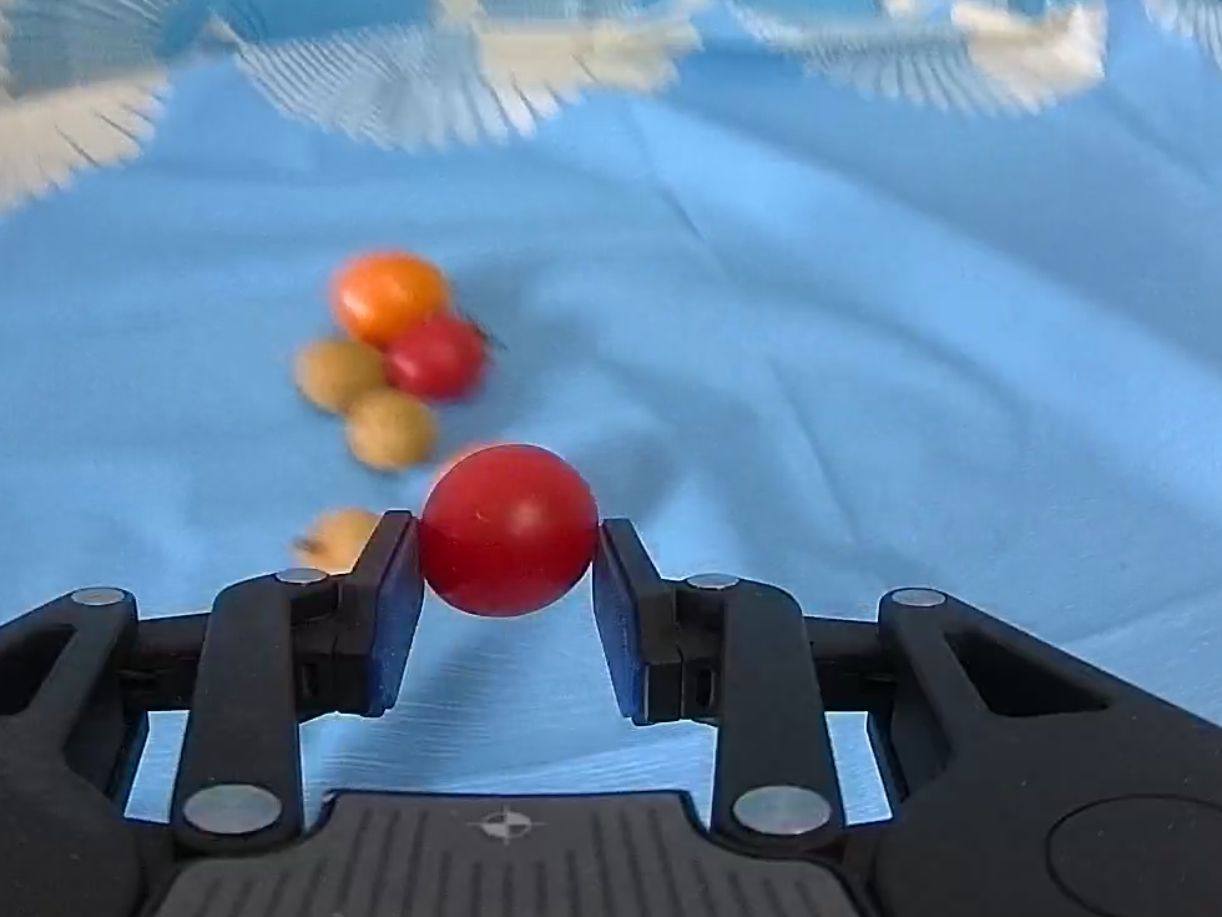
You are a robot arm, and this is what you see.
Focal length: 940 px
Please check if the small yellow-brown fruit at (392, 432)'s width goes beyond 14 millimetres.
Yes

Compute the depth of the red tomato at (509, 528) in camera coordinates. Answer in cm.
About 12.6 centimetres.

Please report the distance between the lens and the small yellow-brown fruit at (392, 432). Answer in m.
About 0.280 metres from the camera.

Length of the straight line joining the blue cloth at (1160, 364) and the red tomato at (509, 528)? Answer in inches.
Best guess: 10.2 inches.

